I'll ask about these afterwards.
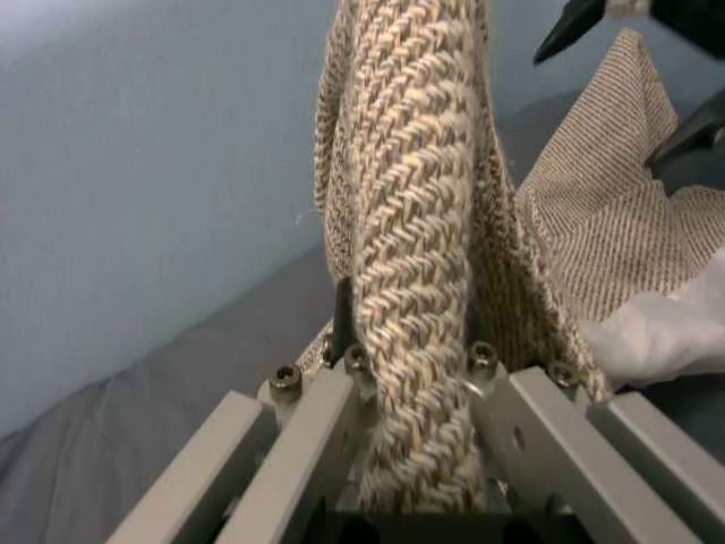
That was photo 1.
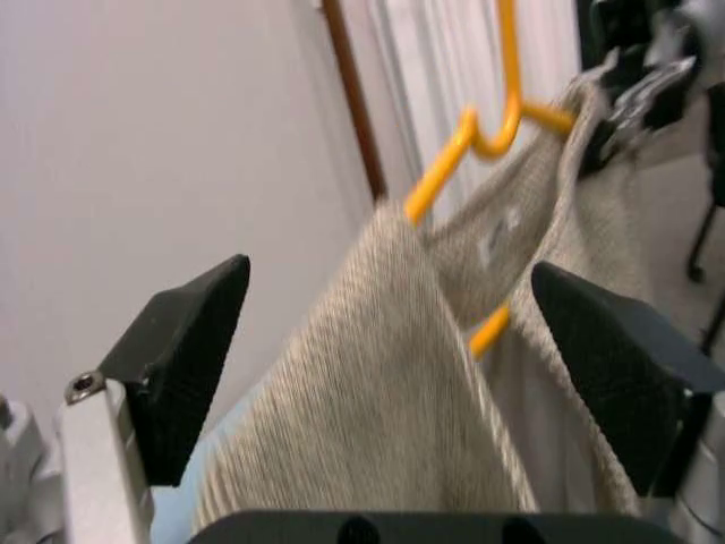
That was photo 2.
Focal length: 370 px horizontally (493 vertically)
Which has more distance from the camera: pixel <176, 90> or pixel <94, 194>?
pixel <176, 90>
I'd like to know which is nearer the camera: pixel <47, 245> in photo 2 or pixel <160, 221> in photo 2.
pixel <47, 245> in photo 2
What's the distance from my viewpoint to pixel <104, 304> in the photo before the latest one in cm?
54 centimeters
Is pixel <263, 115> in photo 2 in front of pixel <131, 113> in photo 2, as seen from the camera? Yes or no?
no
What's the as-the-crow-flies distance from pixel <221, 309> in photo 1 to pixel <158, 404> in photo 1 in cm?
16 centimeters
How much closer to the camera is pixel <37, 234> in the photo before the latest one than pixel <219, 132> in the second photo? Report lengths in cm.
21 centimeters
